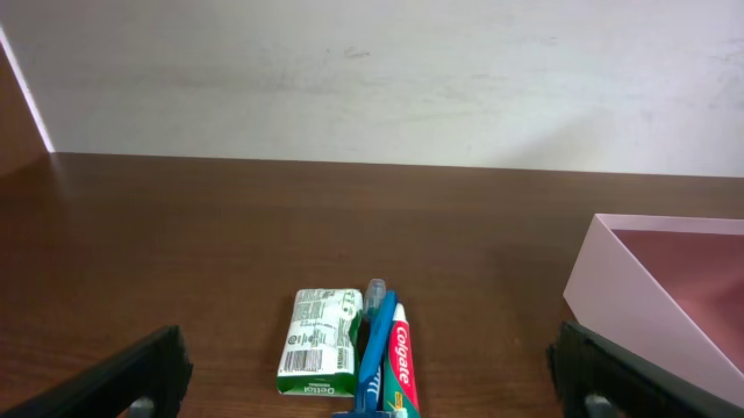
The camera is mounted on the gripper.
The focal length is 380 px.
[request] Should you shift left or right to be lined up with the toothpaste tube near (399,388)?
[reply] It's right for the toothpaste tube near (399,388).
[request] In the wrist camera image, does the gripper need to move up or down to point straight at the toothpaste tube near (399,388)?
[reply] It's down.
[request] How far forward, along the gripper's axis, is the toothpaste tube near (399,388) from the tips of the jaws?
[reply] 102 millimetres ahead.
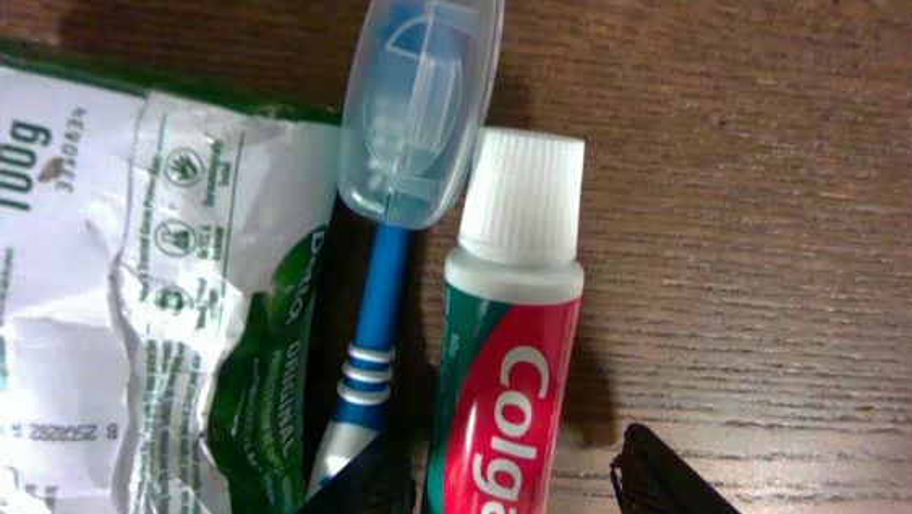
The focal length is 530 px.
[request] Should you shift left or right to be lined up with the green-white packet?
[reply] It's left for the green-white packet.
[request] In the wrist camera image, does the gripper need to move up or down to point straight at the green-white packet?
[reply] It's up.
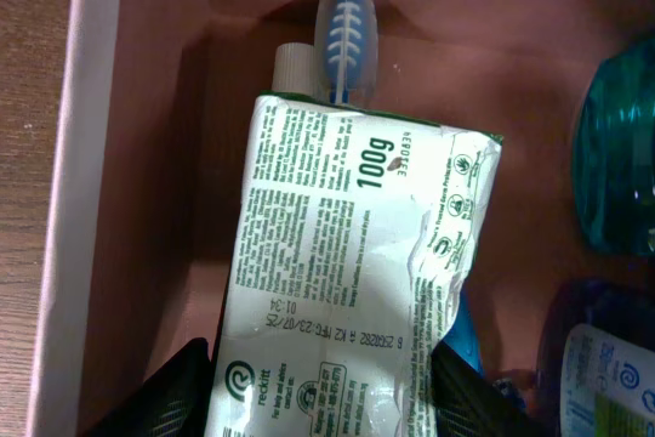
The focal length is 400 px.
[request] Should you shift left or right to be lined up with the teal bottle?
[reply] It's right for the teal bottle.
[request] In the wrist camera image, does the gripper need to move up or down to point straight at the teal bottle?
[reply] It's up.
